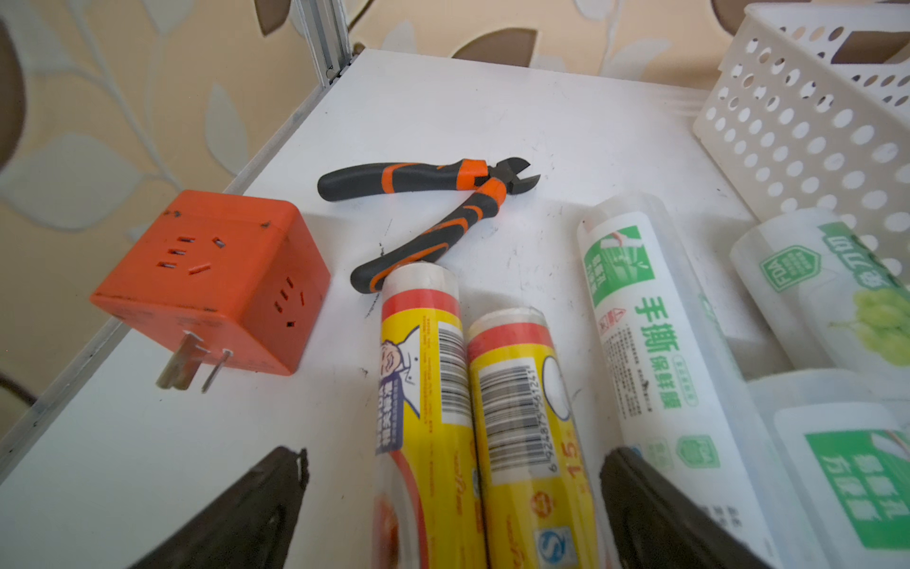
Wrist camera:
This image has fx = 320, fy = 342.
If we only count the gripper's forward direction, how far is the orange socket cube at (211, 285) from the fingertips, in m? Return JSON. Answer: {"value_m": 0.046}
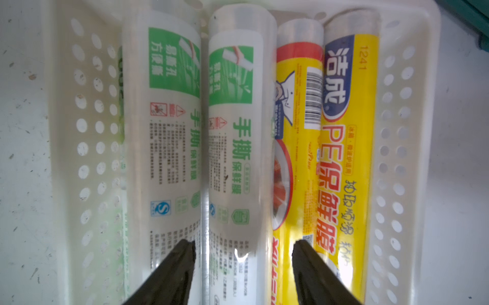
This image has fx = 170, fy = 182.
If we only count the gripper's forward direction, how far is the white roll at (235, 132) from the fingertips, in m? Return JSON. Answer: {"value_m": 0.039}
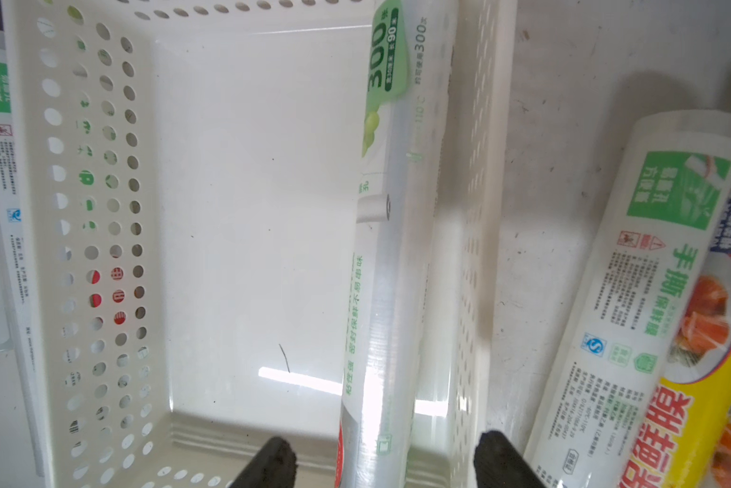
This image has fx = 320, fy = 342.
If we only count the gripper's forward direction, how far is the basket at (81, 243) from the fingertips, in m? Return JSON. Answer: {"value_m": 0.128}
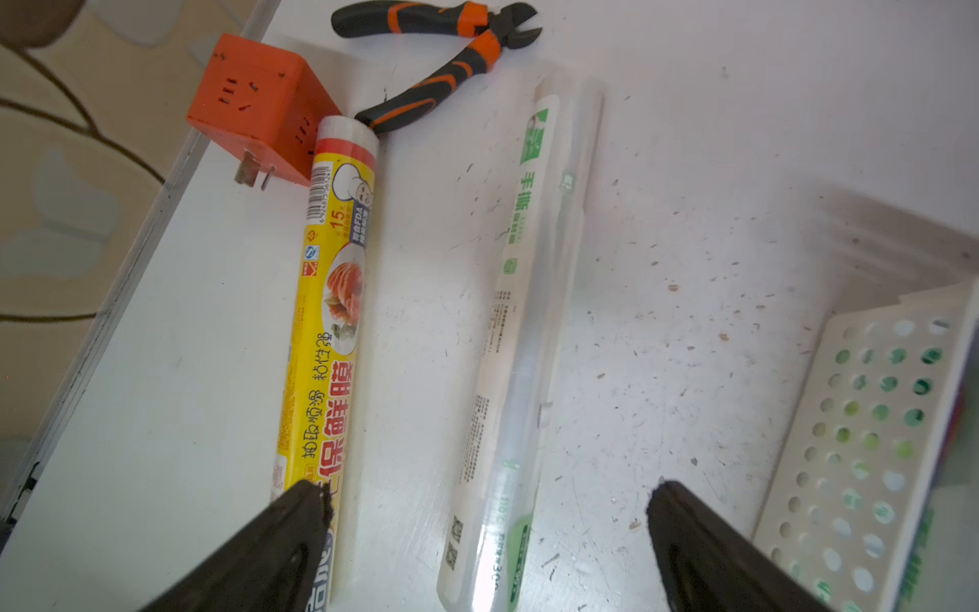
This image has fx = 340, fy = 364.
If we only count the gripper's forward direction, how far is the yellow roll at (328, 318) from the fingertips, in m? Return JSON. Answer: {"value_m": 0.122}
